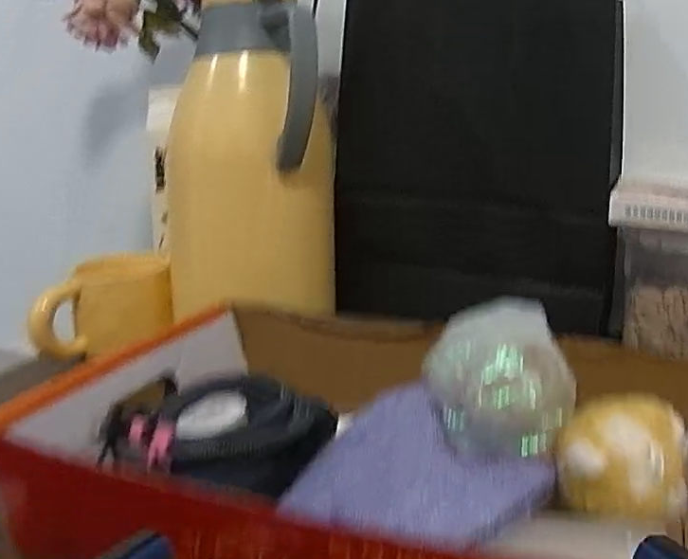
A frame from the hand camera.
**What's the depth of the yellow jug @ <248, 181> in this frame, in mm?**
Roughly 532 millimetres from the viewpoint.

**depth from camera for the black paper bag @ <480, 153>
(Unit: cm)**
That's 59.4 centimetres.

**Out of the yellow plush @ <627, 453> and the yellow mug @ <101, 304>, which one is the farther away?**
That's the yellow mug.

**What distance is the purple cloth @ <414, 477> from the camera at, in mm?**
Roughly 282 millimetres.

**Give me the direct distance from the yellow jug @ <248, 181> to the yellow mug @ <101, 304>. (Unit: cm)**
Estimated: 16.8 centimetres.

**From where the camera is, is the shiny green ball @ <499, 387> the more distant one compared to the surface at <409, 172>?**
No.

